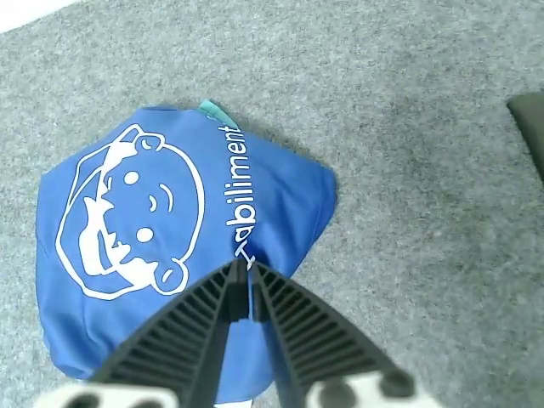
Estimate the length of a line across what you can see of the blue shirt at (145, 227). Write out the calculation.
Physical span: about 22.5 cm
Endpoints: (36, 282), (292, 153)
Span in the image = sqrt((292 - 36)^2 + (282 - 153)^2) = 287 px
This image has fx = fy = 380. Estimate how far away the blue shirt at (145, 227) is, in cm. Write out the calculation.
Distance = focal length * physical span / span in the image = 380 * 22.5 / 287 = 29.8 cm
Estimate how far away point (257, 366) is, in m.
0.277
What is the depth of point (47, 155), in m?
0.387
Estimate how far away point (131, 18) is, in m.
0.388
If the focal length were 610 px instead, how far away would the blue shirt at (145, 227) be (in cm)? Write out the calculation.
Distance = focal length * physical span / span in the image = 610 * 22.5 / 287 = 47.8 cm
